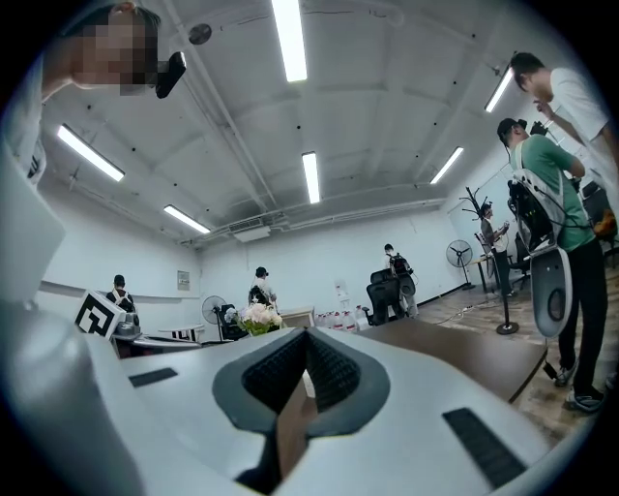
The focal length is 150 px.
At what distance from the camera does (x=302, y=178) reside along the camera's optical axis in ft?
10.20

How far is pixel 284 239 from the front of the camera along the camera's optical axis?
12.778 feet

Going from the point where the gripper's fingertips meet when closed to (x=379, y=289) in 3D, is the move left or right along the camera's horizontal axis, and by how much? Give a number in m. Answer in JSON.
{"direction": "right", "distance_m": 0.935}

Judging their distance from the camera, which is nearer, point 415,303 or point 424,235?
point 415,303

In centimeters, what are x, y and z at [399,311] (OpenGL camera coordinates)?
(123.9, -79.3, -175.2)

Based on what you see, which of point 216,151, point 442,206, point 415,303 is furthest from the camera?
point 442,206

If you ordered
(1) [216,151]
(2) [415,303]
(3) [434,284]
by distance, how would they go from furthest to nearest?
(3) [434,284], (2) [415,303], (1) [216,151]

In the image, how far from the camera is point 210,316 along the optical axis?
321.8cm

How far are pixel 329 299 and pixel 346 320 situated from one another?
2.431ft

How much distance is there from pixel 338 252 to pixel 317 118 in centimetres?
285.8

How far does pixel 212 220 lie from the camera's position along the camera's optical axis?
11.060 feet

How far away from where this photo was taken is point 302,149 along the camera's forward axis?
7.941ft

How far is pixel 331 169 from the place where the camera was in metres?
3.03

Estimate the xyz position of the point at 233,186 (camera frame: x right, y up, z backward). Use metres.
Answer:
(-1.565, 1.383, -2.667)

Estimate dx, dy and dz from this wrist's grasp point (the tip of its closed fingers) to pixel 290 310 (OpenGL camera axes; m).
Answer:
(-0.420, -1.225, -3.054)

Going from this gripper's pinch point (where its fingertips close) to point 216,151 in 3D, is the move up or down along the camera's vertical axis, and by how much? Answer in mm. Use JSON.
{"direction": "up", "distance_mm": 1670}

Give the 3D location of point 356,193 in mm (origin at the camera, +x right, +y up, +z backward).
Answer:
(1045, 1348, -3053)

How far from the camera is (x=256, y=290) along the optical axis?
2071mm

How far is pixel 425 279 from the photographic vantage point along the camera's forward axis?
3.18 meters

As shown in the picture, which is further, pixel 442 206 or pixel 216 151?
pixel 442 206

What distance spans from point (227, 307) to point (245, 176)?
2841 millimetres

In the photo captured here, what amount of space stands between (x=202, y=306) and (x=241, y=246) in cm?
195.5

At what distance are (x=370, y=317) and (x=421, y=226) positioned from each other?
3272mm

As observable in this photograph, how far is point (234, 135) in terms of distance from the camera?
1734mm

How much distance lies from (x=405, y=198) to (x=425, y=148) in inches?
57.69

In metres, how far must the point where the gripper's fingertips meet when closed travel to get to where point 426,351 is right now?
0.57
